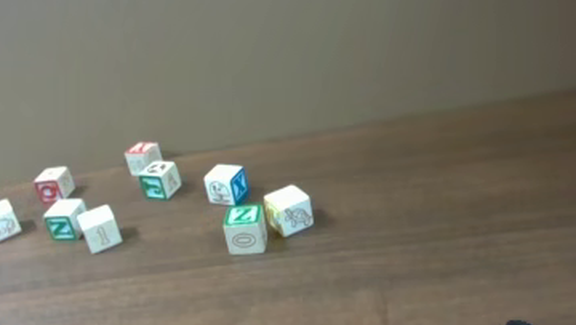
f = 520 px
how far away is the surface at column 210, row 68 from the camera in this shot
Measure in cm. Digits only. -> 59.7
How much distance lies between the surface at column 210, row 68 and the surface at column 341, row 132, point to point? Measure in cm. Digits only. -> 17.3
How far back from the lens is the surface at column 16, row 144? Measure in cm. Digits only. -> 62.3
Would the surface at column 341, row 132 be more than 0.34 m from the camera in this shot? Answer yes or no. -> Yes
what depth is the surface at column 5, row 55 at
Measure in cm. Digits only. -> 57.1
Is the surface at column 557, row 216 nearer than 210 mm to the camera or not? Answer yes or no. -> No
